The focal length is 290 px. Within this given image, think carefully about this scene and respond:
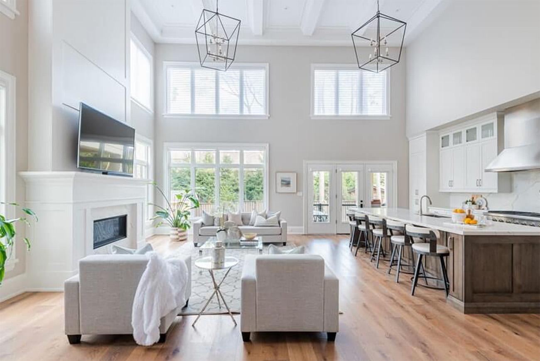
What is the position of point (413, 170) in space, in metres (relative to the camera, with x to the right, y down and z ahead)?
(4.22, -0.30, 8.55)

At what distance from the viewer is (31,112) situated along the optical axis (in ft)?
13.0

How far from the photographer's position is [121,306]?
2.55 metres

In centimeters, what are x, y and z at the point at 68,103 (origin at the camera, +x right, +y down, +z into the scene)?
(-300, -114, 432)

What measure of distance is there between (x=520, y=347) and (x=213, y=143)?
7.60 m

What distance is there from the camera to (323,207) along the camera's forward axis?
8.73 meters

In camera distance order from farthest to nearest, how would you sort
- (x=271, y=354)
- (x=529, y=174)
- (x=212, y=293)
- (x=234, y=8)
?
1. (x=234, y=8)
2. (x=529, y=174)
3. (x=212, y=293)
4. (x=271, y=354)

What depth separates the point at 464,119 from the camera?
21.0 ft

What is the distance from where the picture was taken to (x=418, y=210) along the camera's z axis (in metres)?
8.37

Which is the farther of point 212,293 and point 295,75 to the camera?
point 295,75

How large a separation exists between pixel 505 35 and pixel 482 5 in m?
1.01

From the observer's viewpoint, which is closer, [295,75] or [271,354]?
[271,354]

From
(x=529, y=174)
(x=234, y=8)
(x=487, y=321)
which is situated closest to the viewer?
(x=487, y=321)

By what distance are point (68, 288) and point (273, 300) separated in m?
1.81

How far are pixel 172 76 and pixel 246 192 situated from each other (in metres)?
4.06

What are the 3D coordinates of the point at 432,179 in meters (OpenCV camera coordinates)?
(4.33, -0.03, 7.72)

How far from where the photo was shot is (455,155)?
276 inches

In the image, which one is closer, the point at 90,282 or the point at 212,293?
the point at 90,282

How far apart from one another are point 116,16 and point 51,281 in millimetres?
4888

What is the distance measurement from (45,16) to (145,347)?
4.41 meters

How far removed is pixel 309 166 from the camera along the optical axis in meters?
8.70

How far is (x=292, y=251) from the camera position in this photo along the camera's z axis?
296 centimetres

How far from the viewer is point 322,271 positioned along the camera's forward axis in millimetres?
2590
